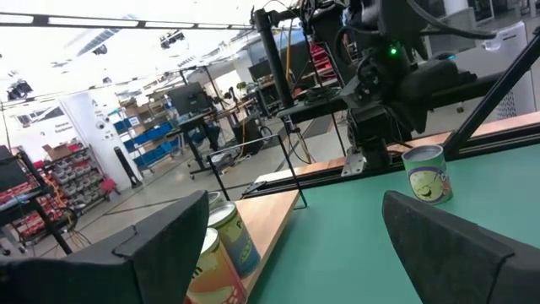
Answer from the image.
- the depth at pixel [364, 239]?
- Somewhere near 0.4 m.
- Estimate the camera's range to pixel [62, 78].
- 4.5 m.
- How far back from the lens is pixel [56, 173]?
- The depth is 4.6 m.
